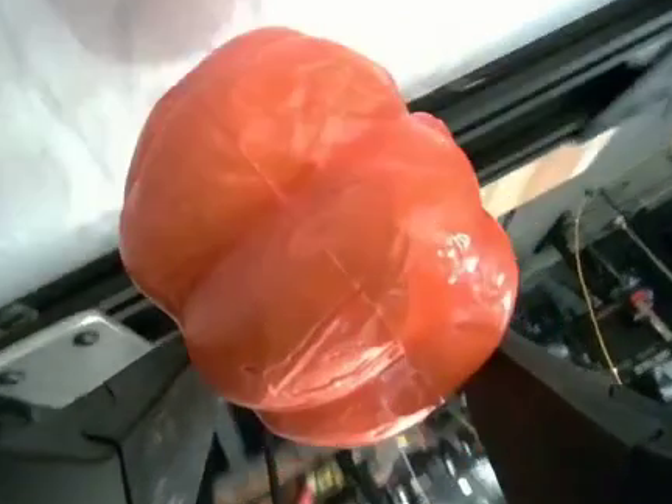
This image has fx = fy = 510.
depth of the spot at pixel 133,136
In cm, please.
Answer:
~15.2 centimetres
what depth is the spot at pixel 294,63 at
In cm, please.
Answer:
~8.0 centimetres
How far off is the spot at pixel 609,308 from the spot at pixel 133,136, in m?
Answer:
~3.783 metres
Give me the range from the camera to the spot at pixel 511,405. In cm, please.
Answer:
~8.8 centimetres
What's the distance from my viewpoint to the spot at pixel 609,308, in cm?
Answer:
~344.5 centimetres
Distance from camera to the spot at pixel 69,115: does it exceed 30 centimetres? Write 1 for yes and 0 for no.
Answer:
0
